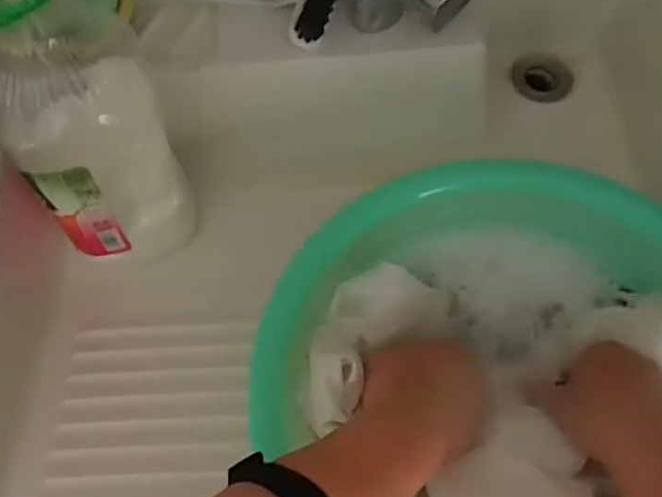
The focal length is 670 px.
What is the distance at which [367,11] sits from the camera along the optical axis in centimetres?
57.3

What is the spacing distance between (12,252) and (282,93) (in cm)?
28.0

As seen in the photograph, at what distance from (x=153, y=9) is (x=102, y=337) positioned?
11.29 inches

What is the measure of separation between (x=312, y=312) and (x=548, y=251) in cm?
19.4

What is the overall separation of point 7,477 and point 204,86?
0.36 meters

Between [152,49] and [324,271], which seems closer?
[324,271]

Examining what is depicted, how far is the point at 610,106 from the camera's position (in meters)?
0.67

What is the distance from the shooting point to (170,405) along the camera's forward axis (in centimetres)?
56.9

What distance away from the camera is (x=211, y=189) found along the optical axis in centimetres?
64.0

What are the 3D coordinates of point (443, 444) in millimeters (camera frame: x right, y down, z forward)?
(67, 118, 406)

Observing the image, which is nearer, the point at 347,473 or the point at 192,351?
the point at 347,473

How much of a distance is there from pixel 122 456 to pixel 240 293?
0.661ft

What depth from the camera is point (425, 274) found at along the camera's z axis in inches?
21.28

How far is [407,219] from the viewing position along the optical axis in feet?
1.72

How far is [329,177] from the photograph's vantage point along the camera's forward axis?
0.67m

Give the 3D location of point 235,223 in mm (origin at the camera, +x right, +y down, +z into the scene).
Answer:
(-95, -25, 660)

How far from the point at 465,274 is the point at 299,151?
0.21 meters

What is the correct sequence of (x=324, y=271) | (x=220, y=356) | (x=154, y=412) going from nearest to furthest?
(x=324, y=271) → (x=154, y=412) → (x=220, y=356)

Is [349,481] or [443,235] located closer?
[349,481]

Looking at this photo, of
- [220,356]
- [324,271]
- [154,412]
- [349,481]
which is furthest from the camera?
[220,356]

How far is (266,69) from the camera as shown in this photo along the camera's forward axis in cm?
62.0

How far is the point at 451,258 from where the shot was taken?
54.0 cm

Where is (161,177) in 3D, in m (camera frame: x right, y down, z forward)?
(-0.134, -0.057, 0.522)
